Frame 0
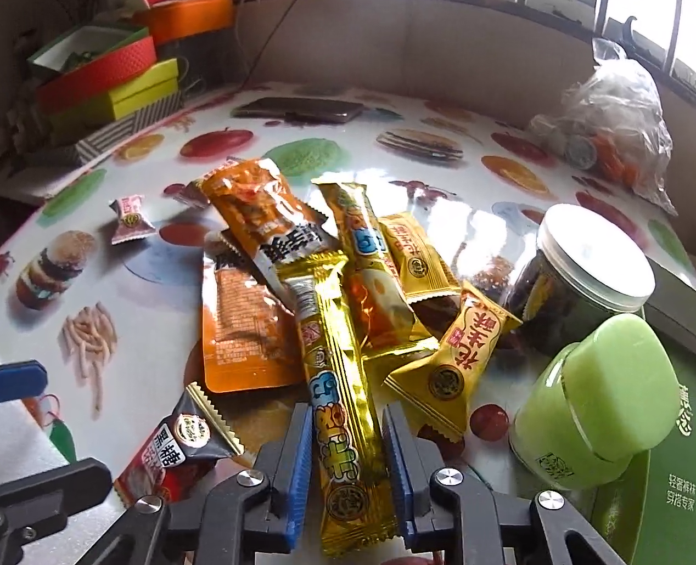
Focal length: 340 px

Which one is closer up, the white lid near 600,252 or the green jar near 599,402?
The green jar.
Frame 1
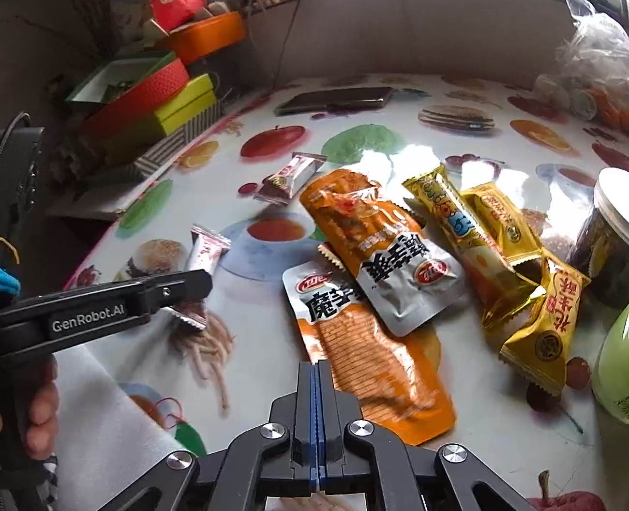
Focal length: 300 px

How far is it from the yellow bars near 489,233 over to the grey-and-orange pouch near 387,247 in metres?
0.061 metres.
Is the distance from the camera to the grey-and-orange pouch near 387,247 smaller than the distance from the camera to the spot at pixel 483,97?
Yep.
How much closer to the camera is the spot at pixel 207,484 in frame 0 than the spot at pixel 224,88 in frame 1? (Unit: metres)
0.457 metres.
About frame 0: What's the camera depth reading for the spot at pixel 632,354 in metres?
0.083 metres.
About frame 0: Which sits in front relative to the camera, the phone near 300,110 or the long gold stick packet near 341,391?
The long gold stick packet.
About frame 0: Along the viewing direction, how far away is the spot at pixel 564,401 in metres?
0.093 metres.
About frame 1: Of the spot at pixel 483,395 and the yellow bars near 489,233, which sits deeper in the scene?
The yellow bars near 489,233.
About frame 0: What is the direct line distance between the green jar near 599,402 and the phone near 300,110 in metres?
0.434 metres.
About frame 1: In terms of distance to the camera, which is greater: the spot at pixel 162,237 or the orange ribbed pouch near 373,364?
The spot at pixel 162,237.
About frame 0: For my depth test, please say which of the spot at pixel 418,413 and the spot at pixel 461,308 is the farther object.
The spot at pixel 461,308.
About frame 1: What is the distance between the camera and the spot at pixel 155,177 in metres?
0.408 metres.
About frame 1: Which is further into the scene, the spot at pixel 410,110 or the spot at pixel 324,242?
The spot at pixel 410,110.
